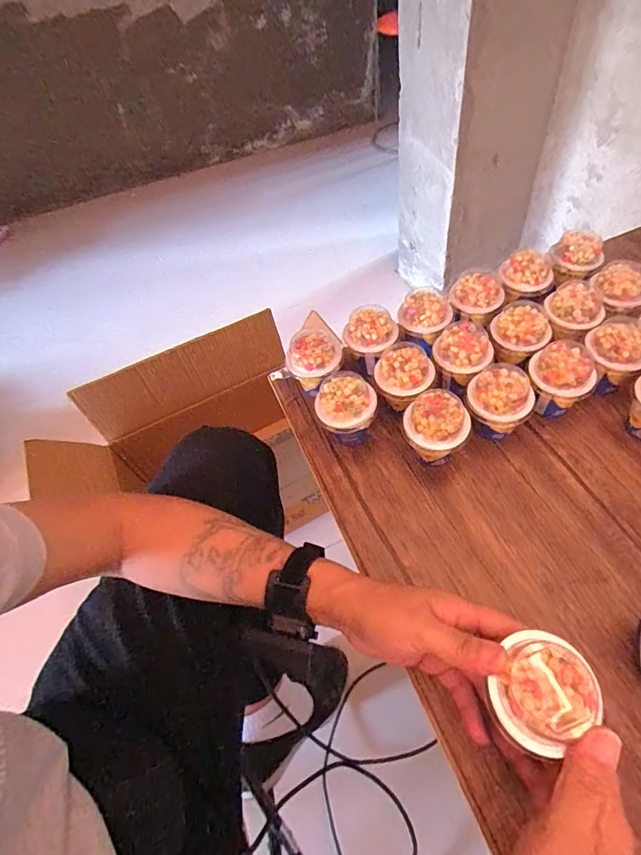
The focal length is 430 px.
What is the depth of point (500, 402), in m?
0.457
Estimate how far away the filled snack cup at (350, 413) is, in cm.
50.4
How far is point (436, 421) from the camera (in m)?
0.449
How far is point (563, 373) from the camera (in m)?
0.466
